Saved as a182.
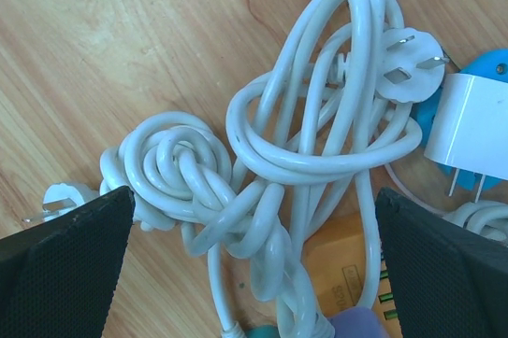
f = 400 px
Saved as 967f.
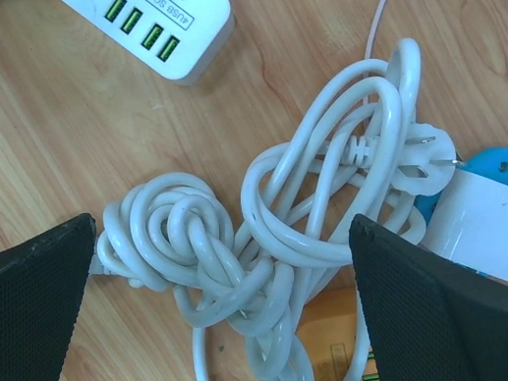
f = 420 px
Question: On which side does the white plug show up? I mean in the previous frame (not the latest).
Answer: right

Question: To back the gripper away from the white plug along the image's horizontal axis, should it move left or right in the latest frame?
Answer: left

